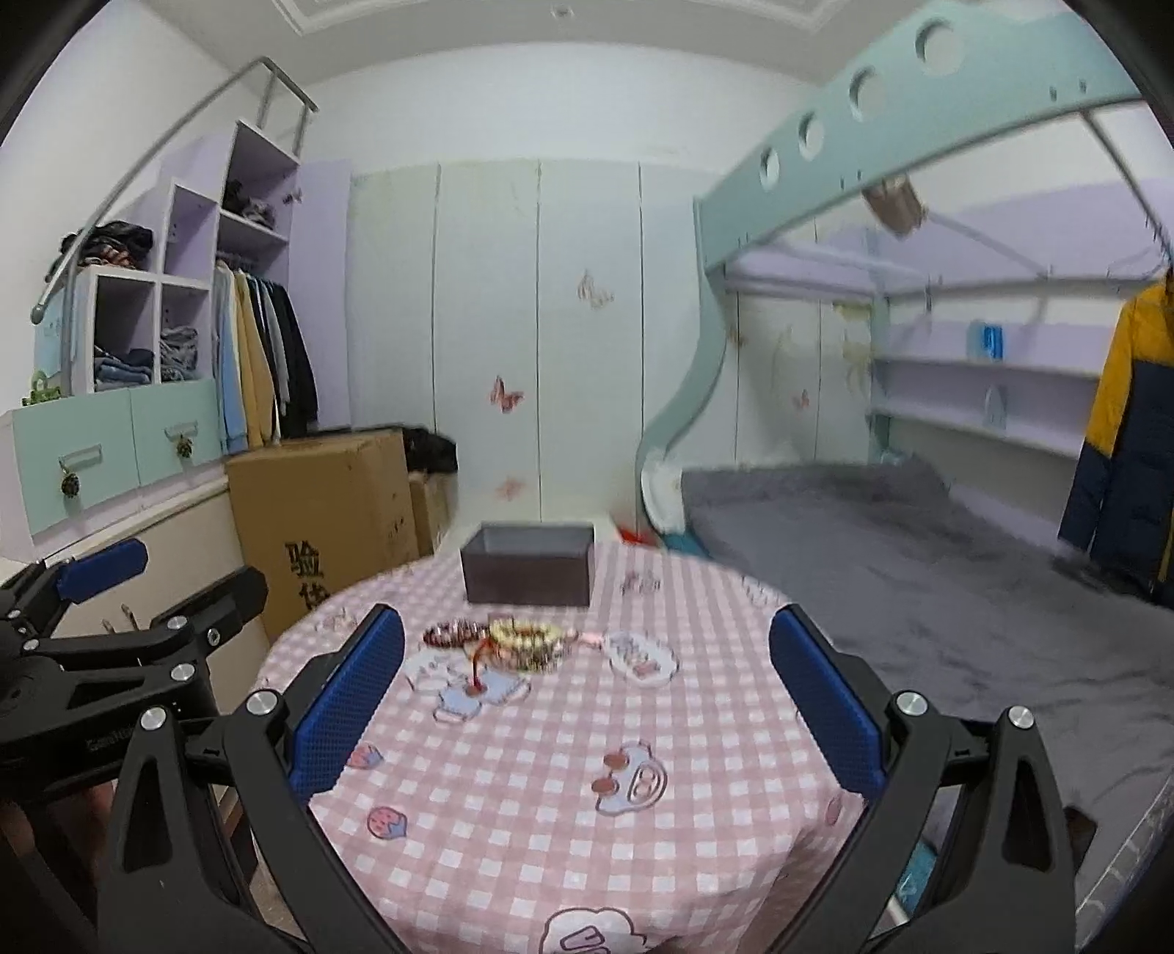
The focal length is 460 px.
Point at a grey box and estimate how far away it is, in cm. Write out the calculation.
Location: (515, 564)
Edge pixels: (462, 563), (592, 566)
Size in the image = √((592 - 462)² + (566 - 563)²) = 130 px
True size ≈ 14.3 cm
Distance = focal length × true size / size in the image = 460 × 14.3 / 130 = 50.6 cm
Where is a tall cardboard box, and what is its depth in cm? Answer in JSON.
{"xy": [320, 508], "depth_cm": 95.0}
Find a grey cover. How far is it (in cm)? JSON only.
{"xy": [963, 614], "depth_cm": 63.4}
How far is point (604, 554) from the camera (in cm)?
62.3
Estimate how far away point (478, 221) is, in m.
1.48
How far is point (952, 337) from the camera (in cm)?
124.0
